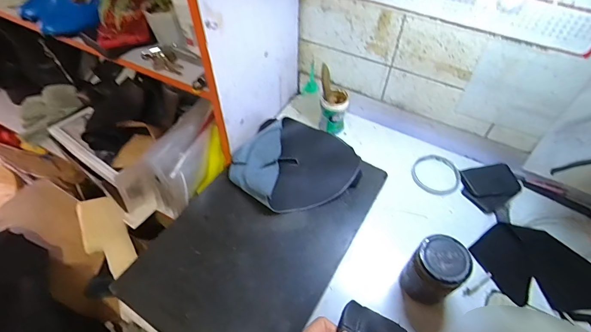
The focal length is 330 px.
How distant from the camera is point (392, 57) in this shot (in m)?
0.581

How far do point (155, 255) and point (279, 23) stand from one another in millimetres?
421

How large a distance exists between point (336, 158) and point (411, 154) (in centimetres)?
15.7

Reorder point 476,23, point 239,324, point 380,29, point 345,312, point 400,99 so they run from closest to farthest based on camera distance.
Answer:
point 345,312
point 239,324
point 476,23
point 380,29
point 400,99

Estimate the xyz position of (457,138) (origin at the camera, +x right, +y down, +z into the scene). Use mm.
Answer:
(292, -50, 598)

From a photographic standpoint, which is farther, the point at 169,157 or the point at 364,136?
the point at 364,136

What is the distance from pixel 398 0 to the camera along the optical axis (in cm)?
51.7

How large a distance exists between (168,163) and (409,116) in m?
0.443

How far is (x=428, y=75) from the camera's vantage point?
56.2cm

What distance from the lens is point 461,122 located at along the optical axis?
1.887 feet

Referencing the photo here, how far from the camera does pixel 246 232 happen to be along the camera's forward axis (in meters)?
0.503

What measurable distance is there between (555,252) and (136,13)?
76.7 cm

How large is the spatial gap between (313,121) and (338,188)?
0.187 m

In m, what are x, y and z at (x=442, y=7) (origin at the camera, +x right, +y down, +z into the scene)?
(0.216, -0.234, 0.488)

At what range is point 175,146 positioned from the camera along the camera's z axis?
547mm

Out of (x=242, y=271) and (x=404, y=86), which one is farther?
(x=404, y=86)

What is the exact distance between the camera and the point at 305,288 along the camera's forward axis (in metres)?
0.462

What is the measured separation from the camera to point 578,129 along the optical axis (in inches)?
15.77

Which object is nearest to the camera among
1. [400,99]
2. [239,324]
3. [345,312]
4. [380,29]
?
[345,312]

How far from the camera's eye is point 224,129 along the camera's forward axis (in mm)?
545

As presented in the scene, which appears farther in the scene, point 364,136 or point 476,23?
point 364,136

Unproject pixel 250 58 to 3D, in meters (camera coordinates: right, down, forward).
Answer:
(-0.072, -0.174, 0.536)

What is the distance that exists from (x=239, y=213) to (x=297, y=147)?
15.8 cm
